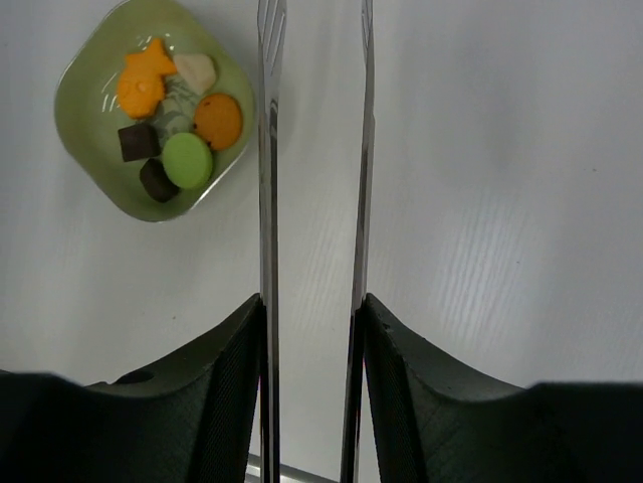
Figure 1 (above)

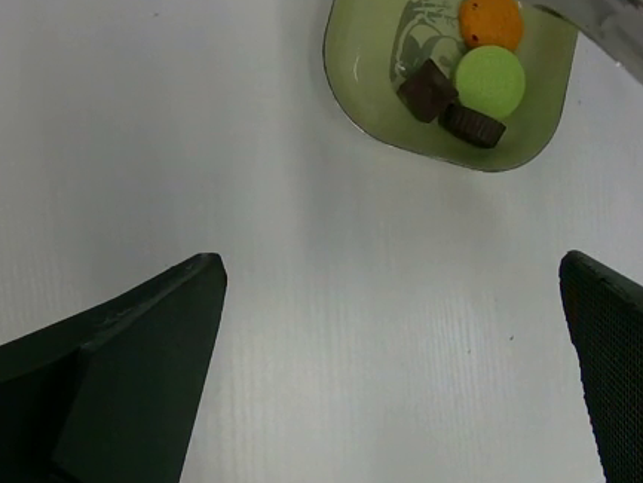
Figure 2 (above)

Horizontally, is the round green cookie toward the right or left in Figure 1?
Left.
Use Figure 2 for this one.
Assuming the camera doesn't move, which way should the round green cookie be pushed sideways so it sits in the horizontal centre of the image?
Left.
